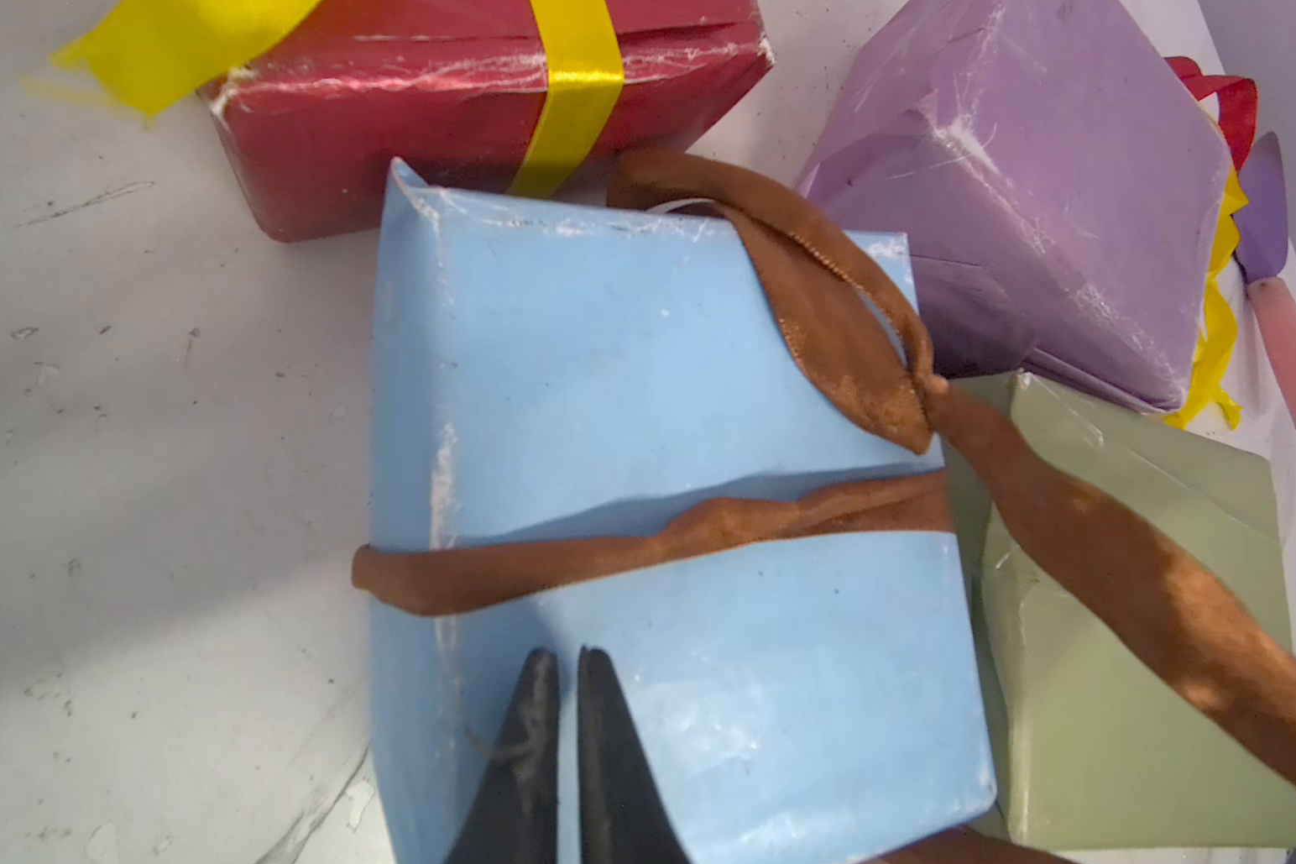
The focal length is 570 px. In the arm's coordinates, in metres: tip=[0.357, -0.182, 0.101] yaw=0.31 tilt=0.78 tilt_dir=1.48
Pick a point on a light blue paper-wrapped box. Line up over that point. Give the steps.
Light blue paper-wrapped box: pixel (593, 387)
Where the gripper would land: (566, 673)
Error right in the image ~ 0.005 m
Error up in the image ~ 0.048 m
Image right, in the arm's axes = (cos(yaw), sin(yaw)) = (cos(0.31), sin(0.31)) = (0.952, 0.305)
Image up, in the arm's axes = (-sin(yaw), cos(yaw)) = (-0.305, 0.952)
Move = error right * image right + error up * image up = 0.005 * (0.952, 0.305) + 0.048 * (-0.305, 0.952) = (-0.010, 0.047) m
Goal = tip + move = (0.357, -0.182) + (-0.010, 0.047) = (0.347, -0.135) m
Distance to move = sqrt((-0.010)**2 + 0.047**2) = 0.048 m
Lined up already (within 0.02 m)? 0.048 >= 0.02, so no
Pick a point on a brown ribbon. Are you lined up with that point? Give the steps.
Brown ribbon: pixel (1169, 608)
Where the gripper would land: (566, 673)
Error right in the image ~ 0.099 m
Error up in the image ~ 0.009 m
Image right, in the arm's axes = (cos(yaw), sin(yaw)) = (cos(0.31), sin(0.31)) = (0.952, 0.305)
Image up, in the arm's axes = (-sin(yaw), cos(yaw)) = (-0.305, 0.952)
Move = error right * image right + error up * image up = 0.099 * (0.952, 0.305) + 0.009 * (-0.305, 0.952) = (0.092, 0.039) m
Goal = tip + move = (0.357, -0.182) + (0.092, 0.039) = (0.449, -0.143) m
Distance to move = sqrt(0.092**2 + 0.039**2) = 0.100 m
Lined up (within 0.02 m)? 0.100 >= 0.02, so no
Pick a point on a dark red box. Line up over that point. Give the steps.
Dark red box: pixel (408, 72)
Where the gripper would land: (566, 673)
Error right in the image ~ -0.034 m
Error up in the image ~ 0.104 m
Image right, in the arm's axes = (cos(yaw), sin(yaw)) = (cos(0.31), sin(0.31)) = (0.952, 0.305)
Image up, in the arm's axes = (-sin(yaw), cos(yaw)) = (-0.305, 0.952)
Move = error right * image right + error up * image up = -0.034 * (0.952, 0.305) + 0.104 * (-0.305, 0.952) = (-0.064, 0.089) m
Goal = tip + move = (0.357, -0.182) + (-0.064, 0.089) = (0.293, -0.093) m
Distance to move = sqrt((-0.064)**2 + 0.089**2) = 0.110 m
Lined up already (within 0.02 m)? 0.110 >= 0.02, so no
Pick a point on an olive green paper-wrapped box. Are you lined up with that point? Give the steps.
Olive green paper-wrapped box: pixel (1119, 769)
Where the gripper would land: (566, 673)
Error right in the image ~ 0.183 m
Error up in the image ~ -0.046 m
Image right, in the arm's axes = (cos(yaw), sin(yaw)) = (cos(0.31), sin(0.31)) = (0.952, 0.305)
Image up, in the arm's axes = (-sin(yaw), cos(yaw)) = (-0.305, 0.952)
Move = error right * image right + error up * image up = 0.183 * (0.952, 0.305) + (-0.046) * (-0.305, 0.952) = (0.188, 0.012) m
Goal = tip + move = (0.357, -0.182) + (0.188, 0.012) = (0.545, -0.170) m
Distance to move = sqrt(0.188**2 + 0.012**2) = 0.188 m
Lined up (within 0.02 m)? 0.188 >= 0.02, so no
